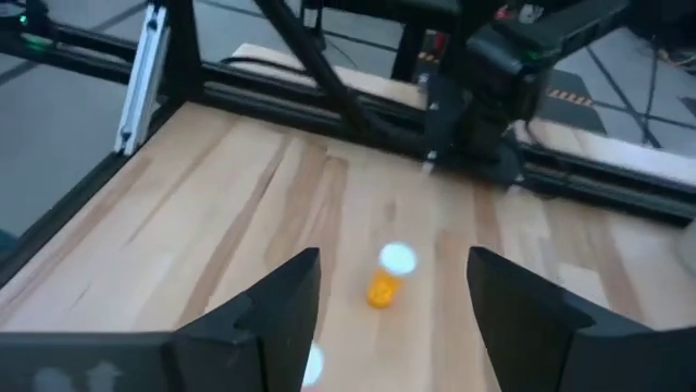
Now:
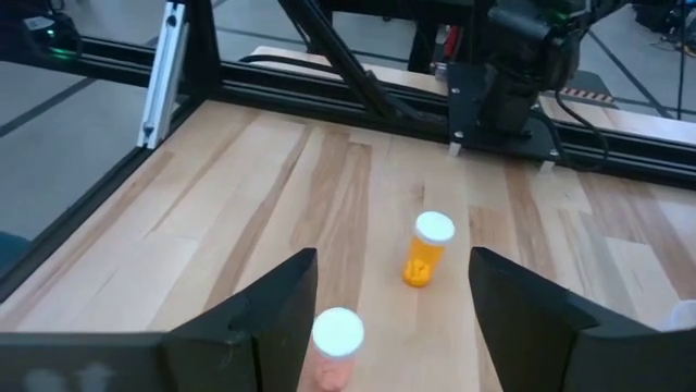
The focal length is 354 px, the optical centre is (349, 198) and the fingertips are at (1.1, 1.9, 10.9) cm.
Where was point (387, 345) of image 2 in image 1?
[351, 363]
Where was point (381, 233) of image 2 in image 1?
[350, 253]
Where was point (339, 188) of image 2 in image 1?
[314, 204]
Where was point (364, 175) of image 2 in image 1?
[339, 191]
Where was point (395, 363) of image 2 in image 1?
[354, 381]
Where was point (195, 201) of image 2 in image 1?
[171, 213]
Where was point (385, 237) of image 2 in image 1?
[354, 257]
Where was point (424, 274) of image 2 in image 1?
[386, 297]
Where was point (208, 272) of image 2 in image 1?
[184, 285]
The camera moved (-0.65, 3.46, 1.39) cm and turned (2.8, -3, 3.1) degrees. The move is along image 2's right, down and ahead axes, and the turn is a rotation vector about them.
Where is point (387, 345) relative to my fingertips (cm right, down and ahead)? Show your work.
Match in image 1: (351, 363)
Lens distortion: small
With the camera's turn undone = (351, 363) rotated by (-2.8, 3, -3.1) degrees = (379, 384)
Disparity in y = 384 - 345 = 39 px
Pixels from centre = 384 - 198 = 186 px
Depth = (focal length * move down - pixels from centre * move ahead) / disparity = (354 * 3.46 - 186 * 1.39) / 39 = (1224.84 - 258.54) / 39 = 966.3 / 39 = 24.8 cm
Right of the camera = (x - centre x) * depth / focal length = (387 - 349) * 24.8 / 354 = 2.7 cm
Down from the camera = (y - centre y) * depth / focal length = (345 - 198) * 24.8 / 354 = 10.3 cm
From the fingertips = (right, down, depth) - fingertips = (2.7, 10.3, 24.8) - (1.1, 1.9, 10.9) = (1.6, 8.4, 13.9) cm
Between the fingers? no
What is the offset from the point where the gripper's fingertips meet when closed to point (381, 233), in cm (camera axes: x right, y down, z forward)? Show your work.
Match in image 1: (350, 253)
Lens distortion: small
With the camera's turn undone = (350, 253) rotated by (-2.8, 3, -3.1) degrees = (372, 270)
Disparity in y = 270 - 233 = 37 px
Pixels from centre = 270 - 198 = 72 px
Depth = (focal length * move down - pixels from centre * move ahead) / disparity = (354 * 3.46 - 72 * 1.39) / 37 = (1224.84 - 100.08) / 37 = 1124.76 / 37 = 30.4 cm
Right of the camera = (x - centre x) * depth / focal length = (381 - 349) * 30.4 / 354 = 2.7 cm
Down from the camera = (y - centre y) * depth / focal length = (233 - 198) * 30.4 / 354 = 3.0 cm
From the fingertips = (right, down, depth) - fingertips = (2.7, 3.0, 30.4) - (1.1, 1.9, 10.9) = (1.6, 1.1, 19.5) cm
Between the fingers? no
